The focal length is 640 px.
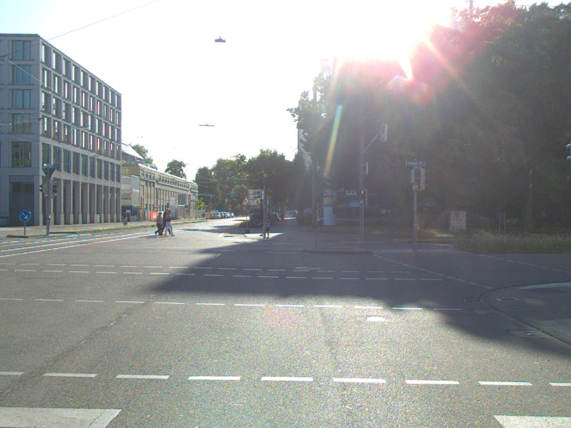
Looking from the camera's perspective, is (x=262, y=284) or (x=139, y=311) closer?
(x=139, y=311)

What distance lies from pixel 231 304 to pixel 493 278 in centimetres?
788

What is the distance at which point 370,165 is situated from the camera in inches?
1749

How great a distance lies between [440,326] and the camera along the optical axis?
945cm

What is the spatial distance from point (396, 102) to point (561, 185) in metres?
12.8

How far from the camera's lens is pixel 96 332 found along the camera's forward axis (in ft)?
27.9

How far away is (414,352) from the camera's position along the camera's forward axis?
7687 mm

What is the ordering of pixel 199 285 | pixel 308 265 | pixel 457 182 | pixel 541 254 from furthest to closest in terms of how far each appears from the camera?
pixel 457 182 → pixel 541 254 → pixel 308 265 → pixel 199 285

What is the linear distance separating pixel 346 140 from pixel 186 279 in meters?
32.1

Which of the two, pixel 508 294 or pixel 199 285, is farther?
pixel 199 285

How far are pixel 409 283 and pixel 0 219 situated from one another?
74.9 meters

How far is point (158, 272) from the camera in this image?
1686 cm

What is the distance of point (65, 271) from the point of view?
1667 cm

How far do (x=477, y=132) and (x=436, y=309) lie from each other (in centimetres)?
3240

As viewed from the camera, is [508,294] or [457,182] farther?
[457,182]

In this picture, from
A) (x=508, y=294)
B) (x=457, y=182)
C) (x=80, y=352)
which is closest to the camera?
(x=80, y=352)

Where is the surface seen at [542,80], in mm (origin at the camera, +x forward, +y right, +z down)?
(40908, 16613, -8212)

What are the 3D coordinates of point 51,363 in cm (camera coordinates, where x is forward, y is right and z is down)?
(683, -244, 148)

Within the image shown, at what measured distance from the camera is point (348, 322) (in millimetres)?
9535

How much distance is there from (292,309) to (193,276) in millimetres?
5793

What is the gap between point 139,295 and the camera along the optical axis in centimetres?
1229

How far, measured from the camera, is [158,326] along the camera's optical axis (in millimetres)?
8977

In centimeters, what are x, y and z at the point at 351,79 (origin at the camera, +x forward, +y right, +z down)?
(4916, 506, -980)
